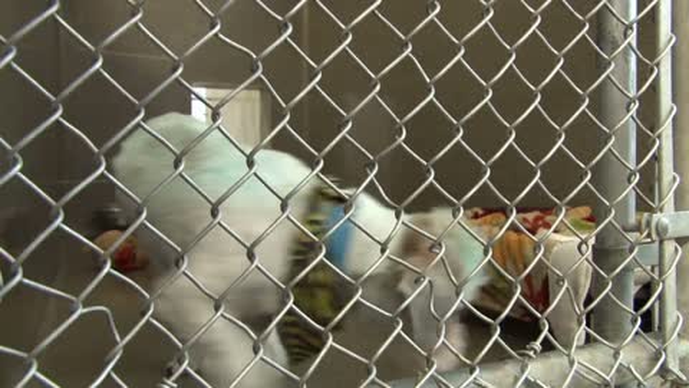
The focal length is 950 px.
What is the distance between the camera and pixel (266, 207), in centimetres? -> ~144.8cm
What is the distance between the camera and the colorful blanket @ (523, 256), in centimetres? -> ~200.4cm
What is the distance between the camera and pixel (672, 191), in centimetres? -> ~122.9cm
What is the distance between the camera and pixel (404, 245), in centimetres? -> ~148.6cm
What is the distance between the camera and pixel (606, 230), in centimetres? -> ~121.7cm
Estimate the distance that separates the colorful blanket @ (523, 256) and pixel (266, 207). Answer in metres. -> ~0.752m
